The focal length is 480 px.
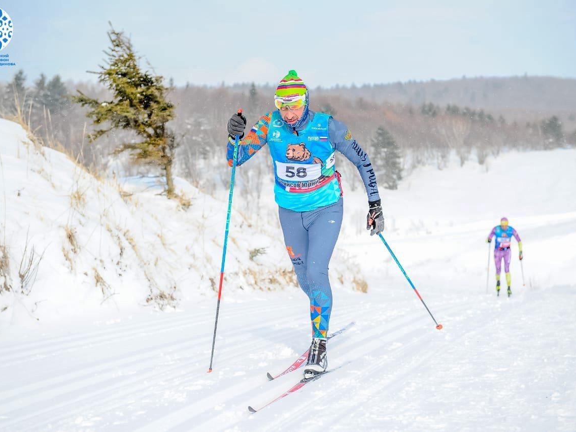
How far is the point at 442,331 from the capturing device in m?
5.05

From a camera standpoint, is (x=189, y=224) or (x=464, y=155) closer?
(x=189, y=224)

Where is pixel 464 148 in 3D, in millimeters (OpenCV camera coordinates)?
(28763, -10996, 79103)

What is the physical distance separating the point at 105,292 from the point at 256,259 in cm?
375

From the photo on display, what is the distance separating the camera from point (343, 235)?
38963mm

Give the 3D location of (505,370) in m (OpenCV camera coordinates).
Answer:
(1.55, 1.10, 3.46)

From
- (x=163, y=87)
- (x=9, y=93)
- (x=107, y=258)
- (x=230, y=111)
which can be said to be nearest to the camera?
(x=107, y=258)

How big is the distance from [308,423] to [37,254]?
12.6 feet

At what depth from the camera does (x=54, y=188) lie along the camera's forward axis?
256 inches

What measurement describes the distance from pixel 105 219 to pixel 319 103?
74118mm

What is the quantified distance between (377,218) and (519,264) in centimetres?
2274

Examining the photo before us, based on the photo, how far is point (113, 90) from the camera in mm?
9101

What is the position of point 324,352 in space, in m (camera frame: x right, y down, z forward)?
(0.28, 1.05, 3.73)

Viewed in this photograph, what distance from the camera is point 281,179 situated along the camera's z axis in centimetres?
416

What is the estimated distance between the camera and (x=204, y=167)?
189ft

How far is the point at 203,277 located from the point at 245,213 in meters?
4.28

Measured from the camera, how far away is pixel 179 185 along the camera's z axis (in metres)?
10.4

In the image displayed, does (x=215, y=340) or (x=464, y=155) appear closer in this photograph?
(x=215, y=340)

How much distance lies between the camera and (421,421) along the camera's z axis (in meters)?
2.64

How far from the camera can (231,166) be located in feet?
14.9

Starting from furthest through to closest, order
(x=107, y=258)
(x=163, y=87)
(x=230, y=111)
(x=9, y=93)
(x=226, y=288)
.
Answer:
(x=230, y=111) → (x=9, y=93) → (x=163, y=87) → (x=226, y=288) → (x=107, y=258)

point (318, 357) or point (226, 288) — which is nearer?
point (318, 357)

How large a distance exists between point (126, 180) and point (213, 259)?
3.67m
